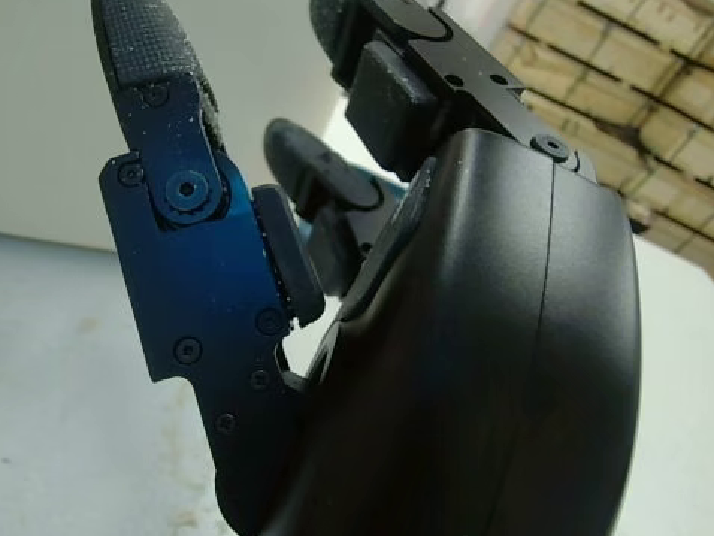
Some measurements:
The range from the camera to the spot at pixel (x=559, y=87) is 290 cm.
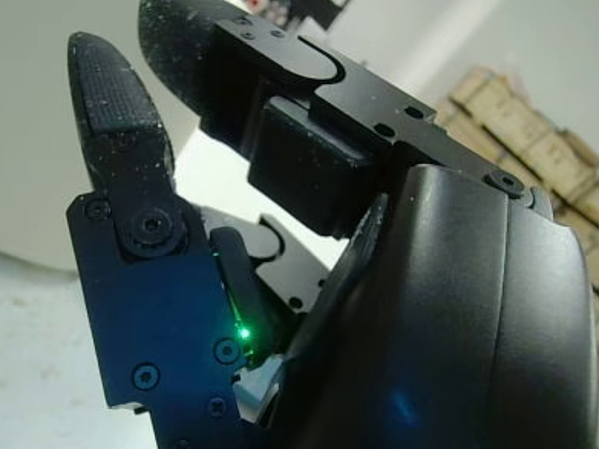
The range from the camera to the spot at pixel (x=26, y=19) is 19 cm.
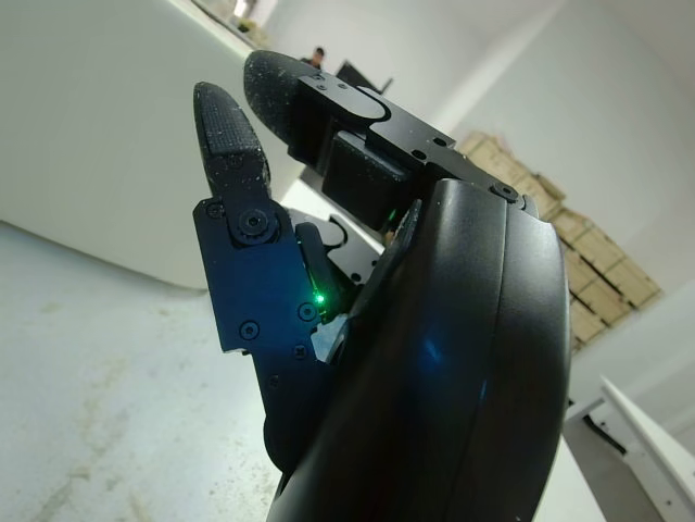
The range from the camera to the spot at pixel (x=99, y=110) is 19 cm.
